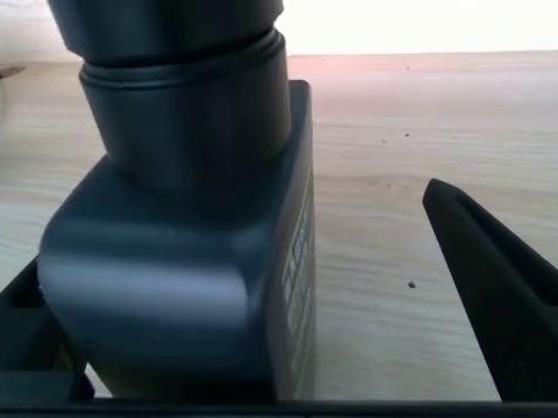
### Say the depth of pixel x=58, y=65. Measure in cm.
47.1 centimeters

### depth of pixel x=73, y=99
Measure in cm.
37.5 centimeters

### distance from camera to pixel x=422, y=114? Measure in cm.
27.6 centimeters

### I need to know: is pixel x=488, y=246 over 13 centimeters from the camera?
no

